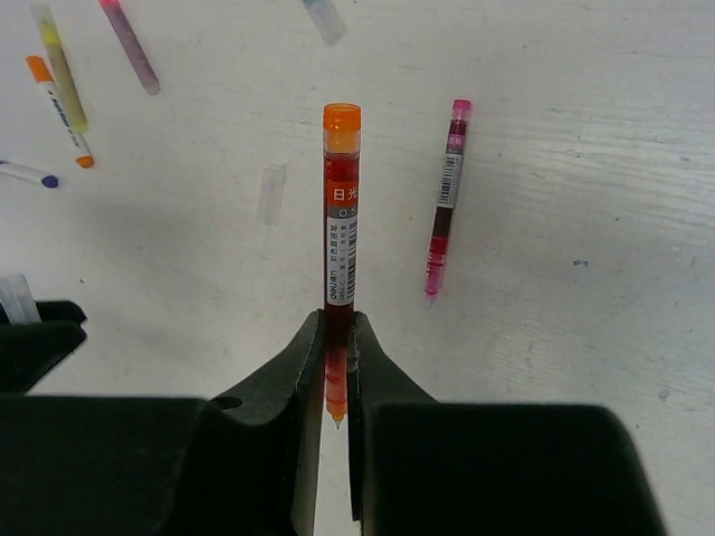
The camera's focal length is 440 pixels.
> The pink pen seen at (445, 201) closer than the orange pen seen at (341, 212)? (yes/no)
No
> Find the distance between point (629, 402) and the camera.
Approx. 8.9 inches
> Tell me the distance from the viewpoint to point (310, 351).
Approx. 4.3 inches
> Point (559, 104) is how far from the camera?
Approx. 8.7 inches
